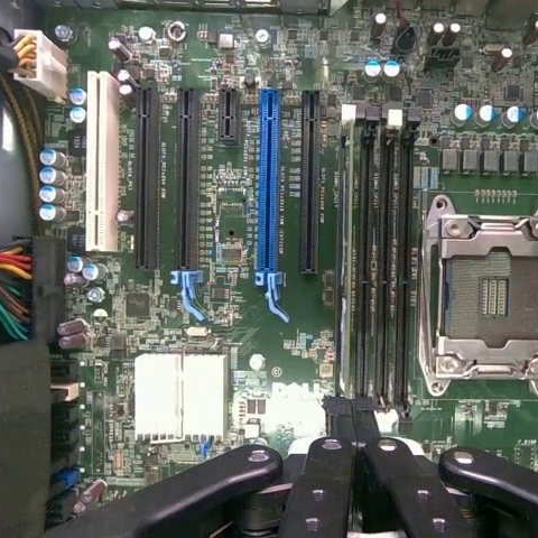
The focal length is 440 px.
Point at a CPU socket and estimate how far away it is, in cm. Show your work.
Position in the image: (495, 319)
Opposite edges: (496, 377), (498, 215)
Span in pixels = sqrt((498 - 496)**2 + (377 - 215)**2) = 162 px
Real span ~ 8.4 cm
Distance from the camera = focal length * real span / span in pixels = 440 * 8.4 / 162 = 22.8 cm
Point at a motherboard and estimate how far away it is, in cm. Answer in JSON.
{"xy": [371, 201], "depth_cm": 22.7}
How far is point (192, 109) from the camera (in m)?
0.217
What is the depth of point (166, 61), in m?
0.225
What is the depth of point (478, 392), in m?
0.232
